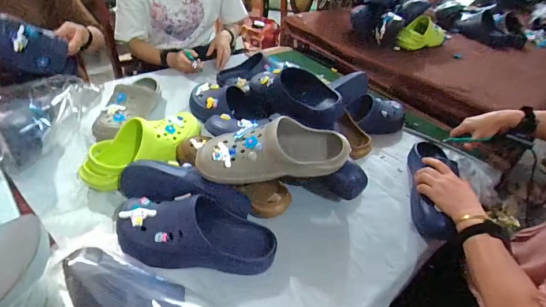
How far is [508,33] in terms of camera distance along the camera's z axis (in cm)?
123.8

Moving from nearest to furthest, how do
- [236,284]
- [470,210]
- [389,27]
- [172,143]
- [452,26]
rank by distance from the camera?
[236,284]
[470,210]
[172,143]
[389,27]
[452,26]

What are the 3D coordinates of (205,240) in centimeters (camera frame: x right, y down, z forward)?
(-11.5, 14.8, 55.3)

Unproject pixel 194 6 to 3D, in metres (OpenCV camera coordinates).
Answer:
(-0.273, -0.513, 1.140)

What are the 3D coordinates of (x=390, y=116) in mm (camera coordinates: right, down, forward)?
(328, -102, 913)

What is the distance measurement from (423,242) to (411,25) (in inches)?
34.19

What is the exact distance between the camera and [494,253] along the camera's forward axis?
0.53 meters

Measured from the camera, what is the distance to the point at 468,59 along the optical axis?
3.557 ft

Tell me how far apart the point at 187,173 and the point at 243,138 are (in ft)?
0.41

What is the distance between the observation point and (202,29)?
3.938 ft

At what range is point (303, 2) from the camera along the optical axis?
1.85 metres

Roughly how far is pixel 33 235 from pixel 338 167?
493 millimetres

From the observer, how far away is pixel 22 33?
778mm

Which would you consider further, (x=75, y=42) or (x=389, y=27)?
(x=389, y=27)

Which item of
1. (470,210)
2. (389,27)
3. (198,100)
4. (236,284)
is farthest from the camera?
(389,27)

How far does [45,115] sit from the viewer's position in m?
0.73

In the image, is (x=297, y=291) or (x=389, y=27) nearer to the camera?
(x=297, y=291)

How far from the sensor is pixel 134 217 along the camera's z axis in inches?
22.31

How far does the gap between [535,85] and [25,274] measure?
1303mm

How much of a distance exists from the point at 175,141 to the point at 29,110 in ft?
0.92

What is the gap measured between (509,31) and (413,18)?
406 mm

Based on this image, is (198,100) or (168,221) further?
(198,100)

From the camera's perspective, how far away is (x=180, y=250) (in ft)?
1.76
